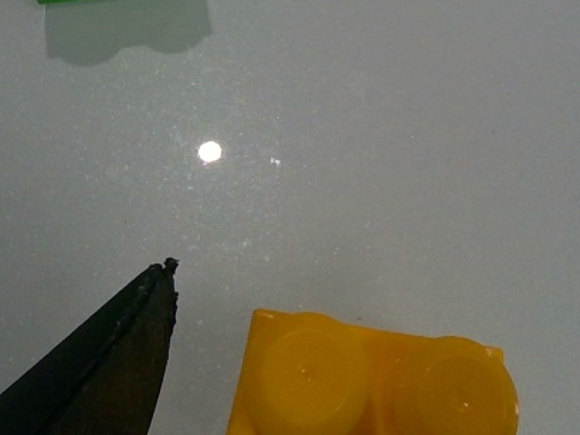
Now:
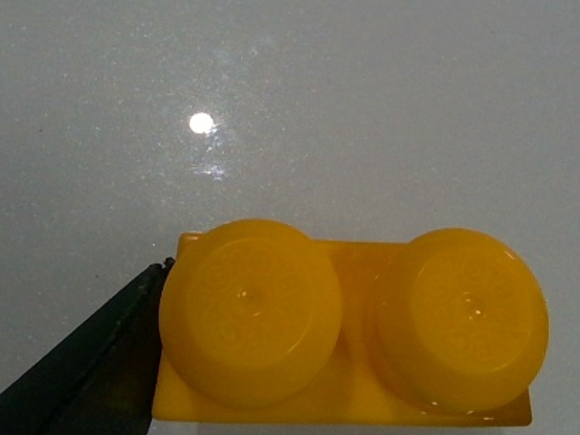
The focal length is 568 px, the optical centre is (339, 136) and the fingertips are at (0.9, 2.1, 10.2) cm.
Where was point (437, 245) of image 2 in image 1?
[441, 350]
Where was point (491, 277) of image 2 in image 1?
[478, 378]
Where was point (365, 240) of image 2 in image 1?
[388, 329]
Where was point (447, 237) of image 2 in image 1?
[449, 343]
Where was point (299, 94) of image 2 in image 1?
[331, 187]
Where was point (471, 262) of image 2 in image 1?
[465, 365]
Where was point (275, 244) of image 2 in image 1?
[327, 335]
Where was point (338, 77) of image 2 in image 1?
[363, 171]
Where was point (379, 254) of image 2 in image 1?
[399, 342]
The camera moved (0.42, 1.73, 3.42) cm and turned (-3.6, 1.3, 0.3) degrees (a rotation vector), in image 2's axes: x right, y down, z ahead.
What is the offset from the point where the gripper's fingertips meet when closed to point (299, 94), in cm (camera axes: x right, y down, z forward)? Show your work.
Same point in image 1: (331, 187)
Lens distortion: small
Without the rotation = (331, 187) rotated by (3.6, -1.3, -0.3) degrees = (318, 151)
Parallax in y = 151 - 94 = 57 px
Pixels from centre = 151 - 136 = 15 px
Depth = (focal length · move down - pixels from centre · move ahead) / parallax = (568 · 1.73 - 15 · 3.42) / 57 = (982.64 - 51.3) / 57 = 931.34 / 57 = 16.3 cm
Right of the camera = (x - centre x) · depth / focal length = (299 - 339) · 16.3 / 568 = -1.1 cm
Down from the camera = (y - centre y) · depth / focal length = (94 - 136) · 16.3 / 568 = -1.2 cm
From the fingertips = (right, down, depth) - fingertips = (-1.1, -1.2, 16.3) - (0.9, 2.1, 10.2) = (-2.0, -3.3, 6.1) cm
If I closed now, would that point be between the fingertips? no
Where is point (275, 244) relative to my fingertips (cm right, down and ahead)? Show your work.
Same point in image 1: (327, 335)
Lens distortion: small
Without the rotation = (327, 335) rotated by (3.6, -1.3, -0.3) degrees = (315, 296)
Parallax in y = 296 - 244 = 52 px
Pixels from centre = 296 - 136 = 160 px
Depth = (focal length · move down - pixels from centre · move ahead) / parallax = (568 · 1.73 - 160 · 3.42) / 52 = (982.64 - 547.2) / 52 = 435.44 / 52 = 8.4 cm
Right of the camera = (x - centre x) · depth / focal length = (275 - 339) · 8.4 / 568 = -0.9 cm
Down from the camera = (y - centre y) · depth / focal length = (244 - 136) · 8.4 / 568 = 1.6 cm
From the fingertips = (right, down, depth) - fingertips = (-0.9, 1.6, 8.4) - (0.9, 2.1, 10.2) = (-1.8, -0.5, -1.8) cm
If I closed now, would that point be between the fingertips? maybe
